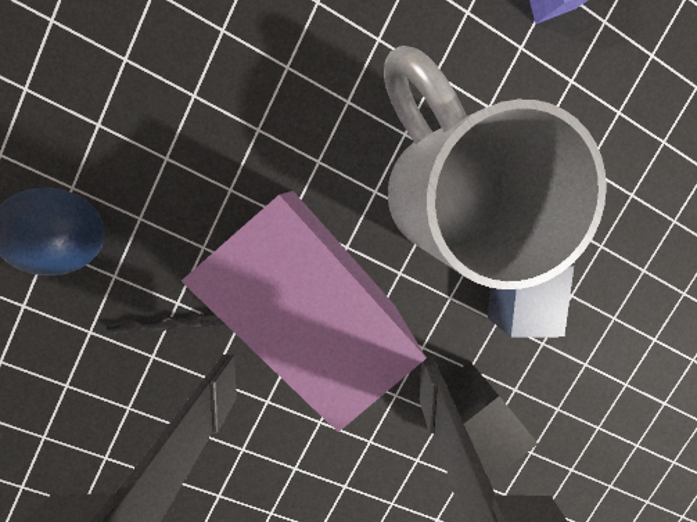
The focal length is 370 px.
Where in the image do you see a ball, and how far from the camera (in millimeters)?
(47, 231), 156 millimeters

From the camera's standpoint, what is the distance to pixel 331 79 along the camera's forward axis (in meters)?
0.18

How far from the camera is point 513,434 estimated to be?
0.19 meters

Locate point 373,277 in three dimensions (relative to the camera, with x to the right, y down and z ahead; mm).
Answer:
(14, 9, 208)

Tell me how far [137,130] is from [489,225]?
7.46 inches

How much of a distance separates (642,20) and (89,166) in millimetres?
299

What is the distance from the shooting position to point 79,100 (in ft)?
0.59

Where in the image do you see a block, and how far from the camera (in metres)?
[308, 310], 0.139 metres

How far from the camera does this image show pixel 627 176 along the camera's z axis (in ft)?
0.68

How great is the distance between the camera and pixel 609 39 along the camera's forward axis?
0.19m

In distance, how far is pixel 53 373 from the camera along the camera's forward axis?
20.7 centimetres

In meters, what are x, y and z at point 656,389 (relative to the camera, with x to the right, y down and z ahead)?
(0.203, 0.085, 0.238)

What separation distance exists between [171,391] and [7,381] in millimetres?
83

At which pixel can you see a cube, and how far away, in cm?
[488, 421], 18.9 cm

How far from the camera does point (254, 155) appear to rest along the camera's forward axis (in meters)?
0.19

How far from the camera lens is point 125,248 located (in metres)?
0.20

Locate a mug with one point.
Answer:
(492, 180)

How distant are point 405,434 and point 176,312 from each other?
154 millimetres
